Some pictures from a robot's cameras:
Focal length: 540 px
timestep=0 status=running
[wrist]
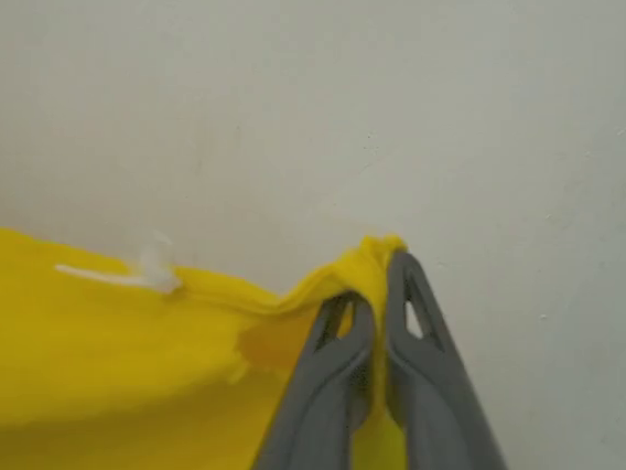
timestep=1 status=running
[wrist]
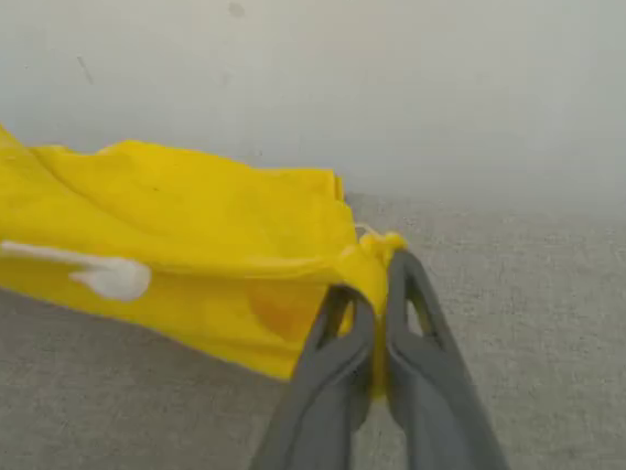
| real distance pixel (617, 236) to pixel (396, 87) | 171 mm |
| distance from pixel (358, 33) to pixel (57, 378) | 243 mm |
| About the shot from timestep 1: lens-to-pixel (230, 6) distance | 334 mm |
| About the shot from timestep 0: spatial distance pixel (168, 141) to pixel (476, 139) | 161 mm |
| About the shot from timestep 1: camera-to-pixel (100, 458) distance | 171 mm |
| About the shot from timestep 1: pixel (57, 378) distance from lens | 195 mm |
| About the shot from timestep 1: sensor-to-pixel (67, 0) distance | 360 mm |
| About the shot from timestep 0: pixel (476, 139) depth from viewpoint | 268 mm |
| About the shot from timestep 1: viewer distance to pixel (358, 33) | 325 mm |
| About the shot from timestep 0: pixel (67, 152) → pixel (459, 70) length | 210 mm |
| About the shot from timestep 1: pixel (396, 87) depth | 344 mm |
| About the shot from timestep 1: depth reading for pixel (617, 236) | 230 mm |
